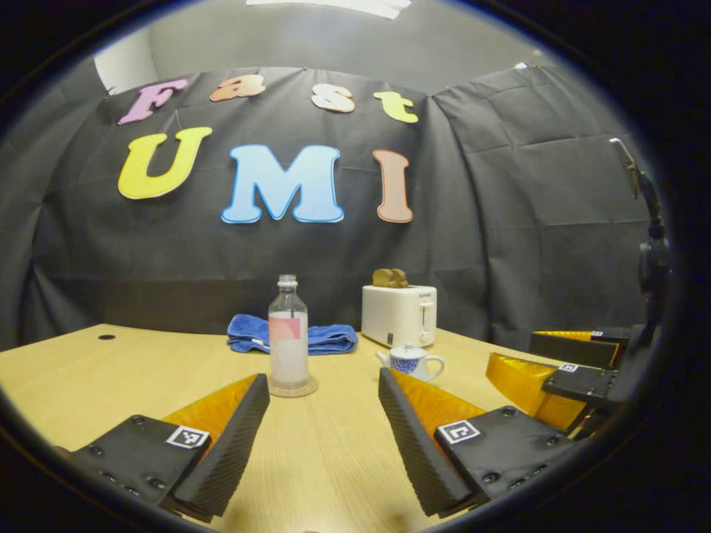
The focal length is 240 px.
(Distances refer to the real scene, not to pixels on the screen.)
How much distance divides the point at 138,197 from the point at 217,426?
34.43 inches

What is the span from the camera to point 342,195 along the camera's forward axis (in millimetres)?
732

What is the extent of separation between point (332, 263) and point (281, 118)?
0.661m

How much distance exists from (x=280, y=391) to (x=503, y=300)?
76.0 cm

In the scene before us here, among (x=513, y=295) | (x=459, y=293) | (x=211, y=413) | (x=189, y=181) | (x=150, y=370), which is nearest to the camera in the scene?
(x=211, y=413)

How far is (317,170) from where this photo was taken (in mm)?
699

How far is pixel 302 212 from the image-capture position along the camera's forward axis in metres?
0.673

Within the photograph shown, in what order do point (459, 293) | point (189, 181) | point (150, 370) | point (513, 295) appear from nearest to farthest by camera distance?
point (150, 370) < point (189, 181) < point (513, 295) < point (459, 293)

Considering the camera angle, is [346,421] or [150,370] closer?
[346,421]

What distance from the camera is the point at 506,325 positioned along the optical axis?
68.3 centimetres

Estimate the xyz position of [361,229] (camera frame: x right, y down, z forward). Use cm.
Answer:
(2.2, -13.2, 74.3)

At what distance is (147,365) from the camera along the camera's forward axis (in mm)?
302

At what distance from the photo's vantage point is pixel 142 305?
51.2 centimetres

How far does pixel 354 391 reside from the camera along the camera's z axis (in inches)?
13.63

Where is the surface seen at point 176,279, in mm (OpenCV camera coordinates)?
(-526, 41, 553)

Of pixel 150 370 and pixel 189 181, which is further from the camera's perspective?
pixel 189 181

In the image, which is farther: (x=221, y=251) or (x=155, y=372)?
(x=221, y=251)

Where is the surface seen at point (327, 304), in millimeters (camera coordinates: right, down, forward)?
(-81, 128, 687)

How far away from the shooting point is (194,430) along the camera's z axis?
55mm

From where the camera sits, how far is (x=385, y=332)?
588 mm

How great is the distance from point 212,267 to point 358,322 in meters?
0.479

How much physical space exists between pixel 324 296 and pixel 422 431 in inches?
24.60

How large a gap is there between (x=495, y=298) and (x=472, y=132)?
2.732ft
